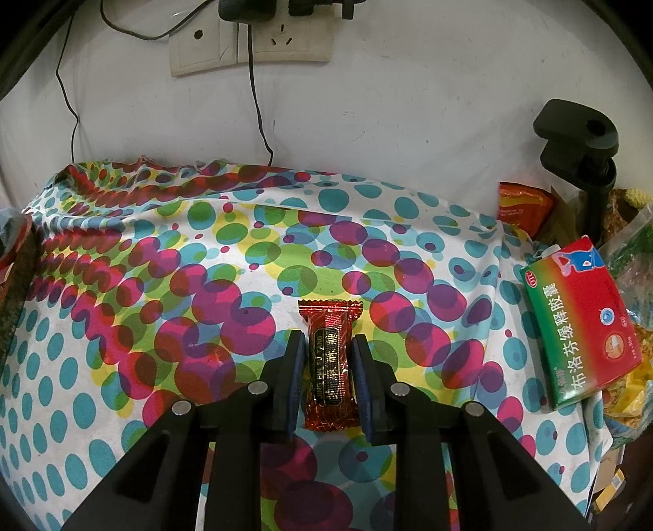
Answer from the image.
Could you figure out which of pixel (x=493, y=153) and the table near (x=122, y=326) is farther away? pixel (x=493, y=153)
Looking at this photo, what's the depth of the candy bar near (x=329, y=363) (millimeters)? 105 millimeters
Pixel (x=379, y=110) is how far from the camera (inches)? 7.4 inches
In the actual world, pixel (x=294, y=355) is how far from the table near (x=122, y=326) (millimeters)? 119 millimeters
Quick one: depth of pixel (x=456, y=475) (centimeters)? 5.0 centimeters
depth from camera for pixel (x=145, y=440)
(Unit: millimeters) 46 millimeters
